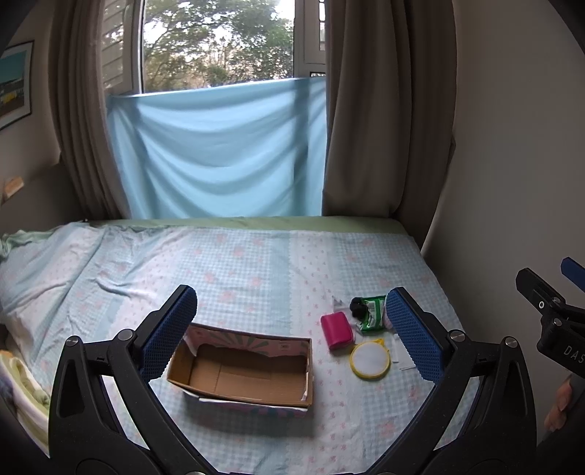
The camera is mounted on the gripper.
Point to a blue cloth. (219, 154)
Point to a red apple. Not in frame
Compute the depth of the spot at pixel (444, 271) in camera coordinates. 0.850 metres
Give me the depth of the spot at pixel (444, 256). 0.863 metres
